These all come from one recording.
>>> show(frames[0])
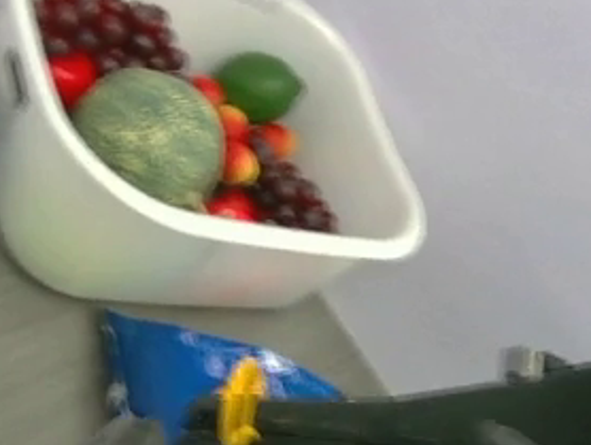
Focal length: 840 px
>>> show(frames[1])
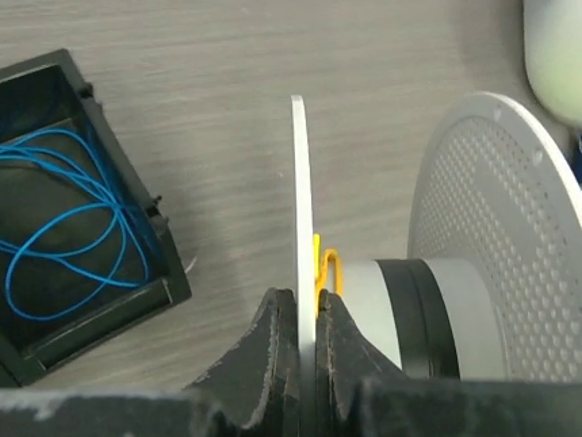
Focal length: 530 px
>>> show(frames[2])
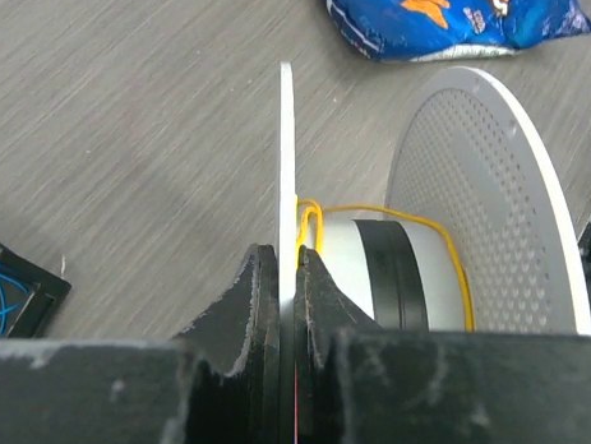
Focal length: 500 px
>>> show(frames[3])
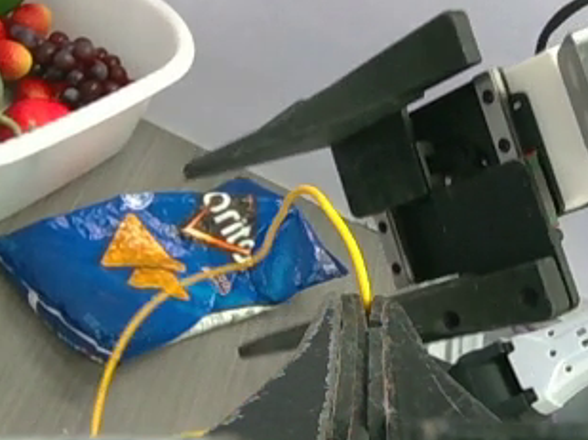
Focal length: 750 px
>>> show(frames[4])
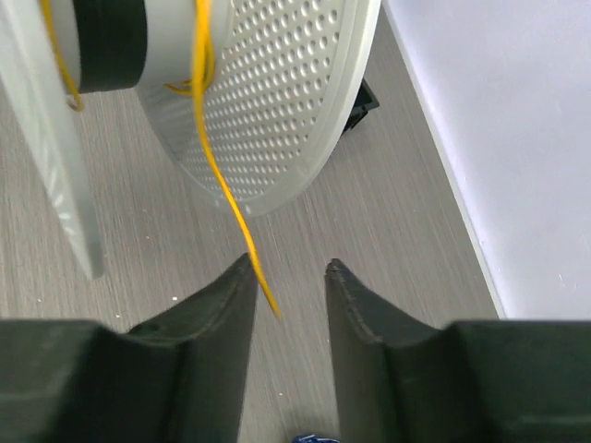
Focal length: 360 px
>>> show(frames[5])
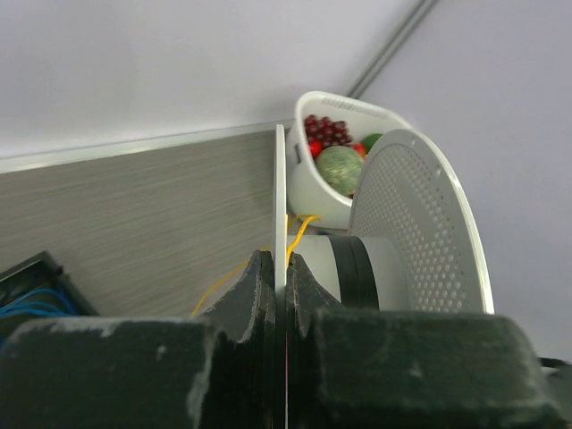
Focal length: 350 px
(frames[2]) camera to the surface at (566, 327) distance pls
0.109 meters
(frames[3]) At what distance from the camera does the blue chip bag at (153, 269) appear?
0.708 meters
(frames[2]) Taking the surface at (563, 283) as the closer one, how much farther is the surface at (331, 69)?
0.427 meters
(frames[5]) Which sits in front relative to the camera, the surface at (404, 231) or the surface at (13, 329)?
The surface at (404, 231)
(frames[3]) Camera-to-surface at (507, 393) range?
0.626 meters
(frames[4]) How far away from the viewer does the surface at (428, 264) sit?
0.591 meters
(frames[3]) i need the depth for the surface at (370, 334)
0.115 meters
